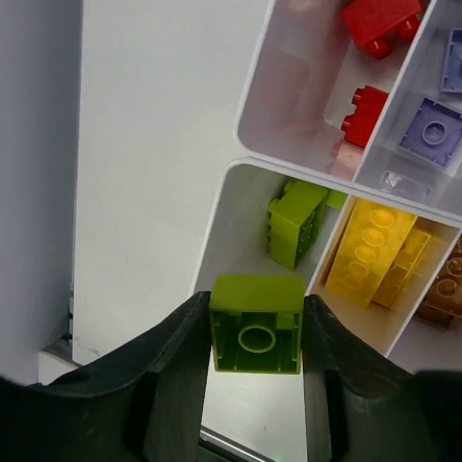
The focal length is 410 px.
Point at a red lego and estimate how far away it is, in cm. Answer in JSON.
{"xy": [369, 99], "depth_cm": 22.5}
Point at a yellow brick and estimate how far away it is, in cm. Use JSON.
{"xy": [406, 260], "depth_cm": 24.8}
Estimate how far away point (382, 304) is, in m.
0.28
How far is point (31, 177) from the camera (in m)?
0.36
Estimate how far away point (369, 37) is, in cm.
18.6
